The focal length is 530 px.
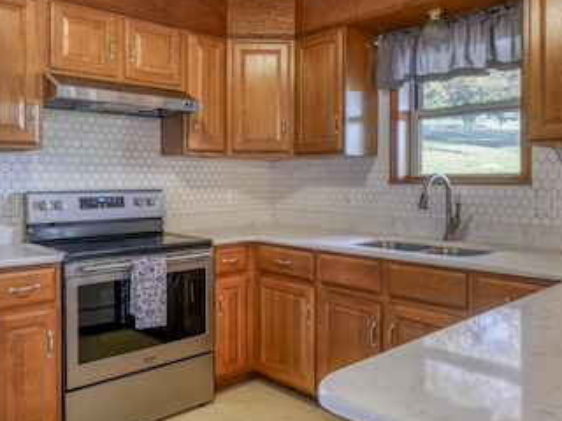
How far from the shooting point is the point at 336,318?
2797mm

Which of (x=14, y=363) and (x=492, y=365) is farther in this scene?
(x=14, y=363)

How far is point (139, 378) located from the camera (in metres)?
2.72

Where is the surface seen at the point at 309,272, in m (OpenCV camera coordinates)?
(0.17, 0.34, 2.90)

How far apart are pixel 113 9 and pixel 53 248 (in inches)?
51.6

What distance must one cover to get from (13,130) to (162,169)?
3.27ft

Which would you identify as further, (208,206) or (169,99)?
(208,206)

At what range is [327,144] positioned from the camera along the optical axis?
3.19 metres

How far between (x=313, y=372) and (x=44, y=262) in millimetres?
1466

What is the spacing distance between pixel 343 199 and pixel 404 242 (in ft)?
2.17

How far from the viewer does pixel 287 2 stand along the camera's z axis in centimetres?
334

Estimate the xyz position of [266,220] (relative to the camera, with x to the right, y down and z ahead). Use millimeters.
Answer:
(-98, 67, 3999)

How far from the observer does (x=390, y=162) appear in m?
3.20

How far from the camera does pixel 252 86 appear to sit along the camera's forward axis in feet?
11.1

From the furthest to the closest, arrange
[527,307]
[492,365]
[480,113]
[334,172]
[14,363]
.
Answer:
[334,172], [480,113], [14,363], [527,307], [492,365]

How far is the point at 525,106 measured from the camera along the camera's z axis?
229 centimetres

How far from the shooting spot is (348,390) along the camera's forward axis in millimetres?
849

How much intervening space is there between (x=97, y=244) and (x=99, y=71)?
924mm

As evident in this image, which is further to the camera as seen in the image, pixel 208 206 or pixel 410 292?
pixel 208 206

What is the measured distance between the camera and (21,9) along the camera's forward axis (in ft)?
8.58

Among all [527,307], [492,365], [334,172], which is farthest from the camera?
[334,172]

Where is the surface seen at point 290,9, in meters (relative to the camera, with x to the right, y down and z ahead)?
(0.07, -1.29, 3.34)

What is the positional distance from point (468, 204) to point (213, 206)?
1.74 meters
